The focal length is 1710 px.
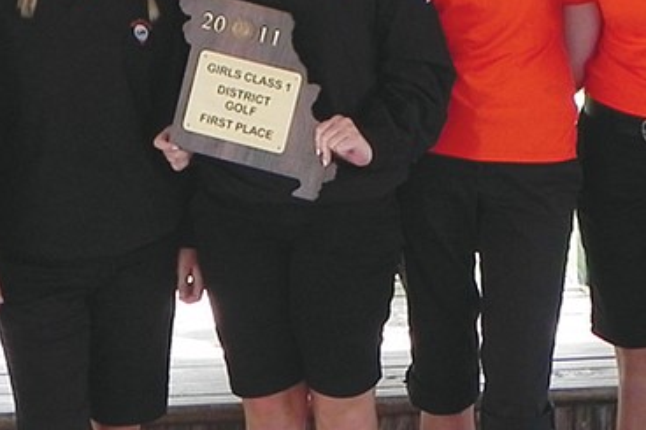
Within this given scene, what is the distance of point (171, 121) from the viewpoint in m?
3.08

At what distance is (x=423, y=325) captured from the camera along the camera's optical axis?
323 centimetres

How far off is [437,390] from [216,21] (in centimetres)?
83

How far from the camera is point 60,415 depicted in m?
3.06

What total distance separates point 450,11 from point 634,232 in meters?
0.54

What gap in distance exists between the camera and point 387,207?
3.10 metres

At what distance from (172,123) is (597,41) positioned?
0.81 metres

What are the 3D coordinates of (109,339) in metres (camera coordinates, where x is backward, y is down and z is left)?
(-3.09, 0.23, 0.39)

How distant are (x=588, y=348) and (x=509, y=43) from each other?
1.22 metres

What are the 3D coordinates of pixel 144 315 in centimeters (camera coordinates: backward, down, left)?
(-309, 18, 32)

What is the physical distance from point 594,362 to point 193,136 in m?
1.36

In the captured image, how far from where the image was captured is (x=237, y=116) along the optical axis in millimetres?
3008

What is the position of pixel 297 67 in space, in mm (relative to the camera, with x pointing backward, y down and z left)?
(-2982, -257, 44)

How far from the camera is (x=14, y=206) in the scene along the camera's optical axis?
3007 mm

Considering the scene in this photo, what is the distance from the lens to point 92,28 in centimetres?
297

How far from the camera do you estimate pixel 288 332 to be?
3.12 m

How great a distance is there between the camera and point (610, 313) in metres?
3.29

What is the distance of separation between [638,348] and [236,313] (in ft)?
2.59
